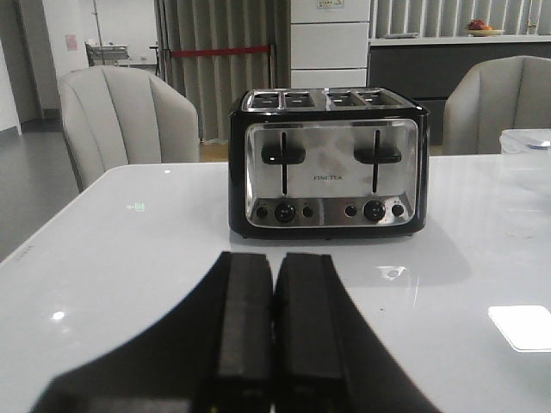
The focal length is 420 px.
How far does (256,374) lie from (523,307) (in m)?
0.442

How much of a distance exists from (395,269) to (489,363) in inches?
6.10

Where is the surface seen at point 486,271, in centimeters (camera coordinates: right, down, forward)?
(24.3, 9.7, 49.1)

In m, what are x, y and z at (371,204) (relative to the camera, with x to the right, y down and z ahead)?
(0.122, 0.022, 0.541)

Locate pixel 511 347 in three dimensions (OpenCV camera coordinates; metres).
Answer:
(0.207, 0.141, 0.374)

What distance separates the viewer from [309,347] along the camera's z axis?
7.7 cm

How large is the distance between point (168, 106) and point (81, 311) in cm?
123.4

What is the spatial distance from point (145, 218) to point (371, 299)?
0.375 metres

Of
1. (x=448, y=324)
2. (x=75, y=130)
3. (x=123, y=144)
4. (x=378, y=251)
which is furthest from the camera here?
(x=123, y=144)

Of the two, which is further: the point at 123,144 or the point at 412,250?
the point at 123,144

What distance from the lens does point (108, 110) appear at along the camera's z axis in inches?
56.58

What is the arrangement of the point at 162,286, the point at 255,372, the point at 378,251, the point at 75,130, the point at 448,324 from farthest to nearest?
the point at 75,130, the point at 378,251, the point at 162,286, the point at 448,324, the point at 255,372

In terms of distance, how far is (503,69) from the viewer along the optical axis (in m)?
1.612

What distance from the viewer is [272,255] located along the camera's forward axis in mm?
533

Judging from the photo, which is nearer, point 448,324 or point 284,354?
point 284,354

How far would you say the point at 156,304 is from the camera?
0.444 meters

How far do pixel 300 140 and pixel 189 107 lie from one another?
115.6cm

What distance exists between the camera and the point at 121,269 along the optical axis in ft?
1.680

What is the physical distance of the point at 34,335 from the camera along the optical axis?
40.2 centimetres

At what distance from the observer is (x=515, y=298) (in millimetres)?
440

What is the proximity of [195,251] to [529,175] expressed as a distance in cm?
64.0

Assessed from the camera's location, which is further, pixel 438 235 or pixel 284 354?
pixel 438 235
